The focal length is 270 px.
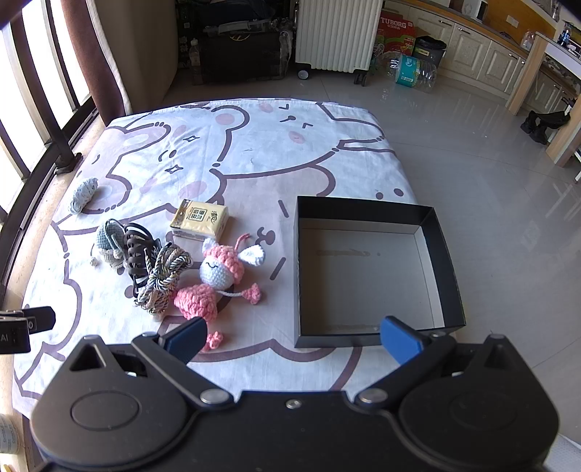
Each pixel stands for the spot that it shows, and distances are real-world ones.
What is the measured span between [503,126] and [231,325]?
5.763 ft

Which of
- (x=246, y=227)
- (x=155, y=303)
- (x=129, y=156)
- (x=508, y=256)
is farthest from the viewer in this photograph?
(x=508, y=256)

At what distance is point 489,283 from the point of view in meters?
0.570

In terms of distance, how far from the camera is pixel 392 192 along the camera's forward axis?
0.458 meters

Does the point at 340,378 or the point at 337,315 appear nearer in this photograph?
the point at 340,378

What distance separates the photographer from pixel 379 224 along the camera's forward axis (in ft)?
1.262

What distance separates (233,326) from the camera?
318 millimetres

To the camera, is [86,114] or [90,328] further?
[86,114]

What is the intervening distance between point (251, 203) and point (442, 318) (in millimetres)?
329

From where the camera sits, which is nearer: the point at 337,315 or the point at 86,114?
the point at 337,315

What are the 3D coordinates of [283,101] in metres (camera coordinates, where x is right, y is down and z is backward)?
(-0.031, -0.365, -0.585)

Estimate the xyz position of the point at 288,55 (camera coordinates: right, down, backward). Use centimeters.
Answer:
(-3.3, -86.4, -96.3)

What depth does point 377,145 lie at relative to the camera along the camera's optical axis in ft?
1.739

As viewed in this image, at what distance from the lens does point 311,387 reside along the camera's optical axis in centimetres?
28.8

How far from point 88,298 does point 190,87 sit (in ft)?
3.527

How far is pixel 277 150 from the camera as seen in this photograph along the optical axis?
1.612ft

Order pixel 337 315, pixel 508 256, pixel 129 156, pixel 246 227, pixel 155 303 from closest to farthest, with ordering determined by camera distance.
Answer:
pixel 155 303, pixel 337 315, pixel 246 227, pixel 129 156, pixel 508 256

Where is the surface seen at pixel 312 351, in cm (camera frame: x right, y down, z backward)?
(2.0, 11.9, -30.9)

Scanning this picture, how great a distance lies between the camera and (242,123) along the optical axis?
21.35 inches

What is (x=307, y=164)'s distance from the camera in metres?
0.473

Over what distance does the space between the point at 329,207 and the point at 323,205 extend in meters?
0.010

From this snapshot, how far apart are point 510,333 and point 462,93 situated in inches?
60.98

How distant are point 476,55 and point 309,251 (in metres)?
2.073
